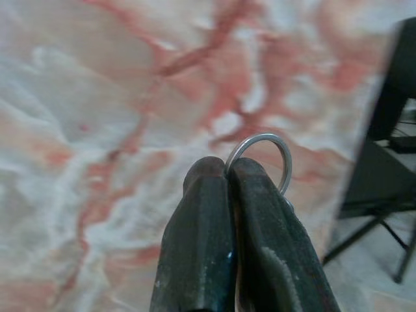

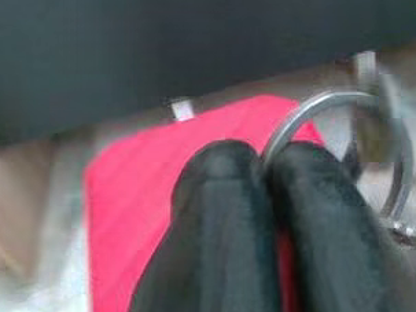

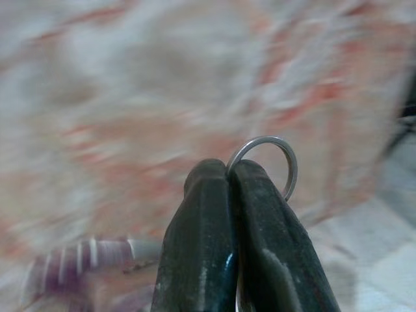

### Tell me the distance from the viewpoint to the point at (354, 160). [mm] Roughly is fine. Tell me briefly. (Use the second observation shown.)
102 mm or so.

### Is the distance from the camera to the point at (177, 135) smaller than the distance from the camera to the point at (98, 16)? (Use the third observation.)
no

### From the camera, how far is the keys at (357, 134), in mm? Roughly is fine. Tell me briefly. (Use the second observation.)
104 mm from the camera.

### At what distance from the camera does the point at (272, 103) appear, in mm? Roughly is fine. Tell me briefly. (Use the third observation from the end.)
260 mm or so.

